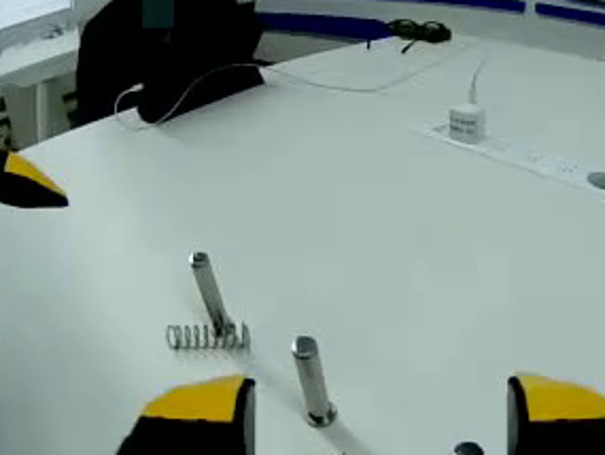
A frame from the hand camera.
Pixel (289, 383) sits 0.244 m from the camera.
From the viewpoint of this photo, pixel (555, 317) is 0.248 m away.
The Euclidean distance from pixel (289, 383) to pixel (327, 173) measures 0.255 m.
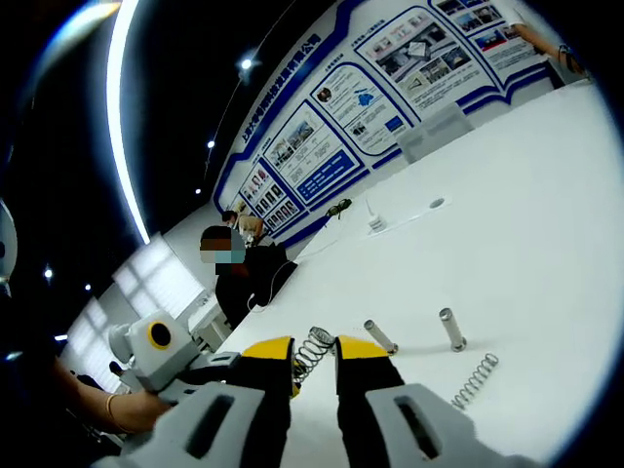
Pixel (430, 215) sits 0.396 m from the camera.
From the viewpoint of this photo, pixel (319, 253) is 0.771 m away.
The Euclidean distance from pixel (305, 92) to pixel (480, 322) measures 2.572 m.
